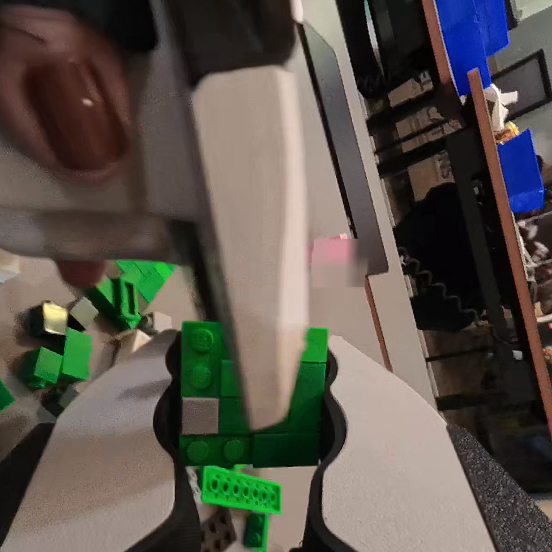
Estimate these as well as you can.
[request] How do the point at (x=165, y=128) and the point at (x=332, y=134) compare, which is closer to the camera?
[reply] point at (x=165, y=128)
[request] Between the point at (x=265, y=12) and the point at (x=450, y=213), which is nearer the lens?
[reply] point at (x=265, y=12)
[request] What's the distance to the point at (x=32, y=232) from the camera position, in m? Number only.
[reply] 0.094
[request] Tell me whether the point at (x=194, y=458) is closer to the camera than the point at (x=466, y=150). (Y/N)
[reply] Y
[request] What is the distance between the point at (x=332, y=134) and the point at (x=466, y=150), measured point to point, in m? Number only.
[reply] 1.288
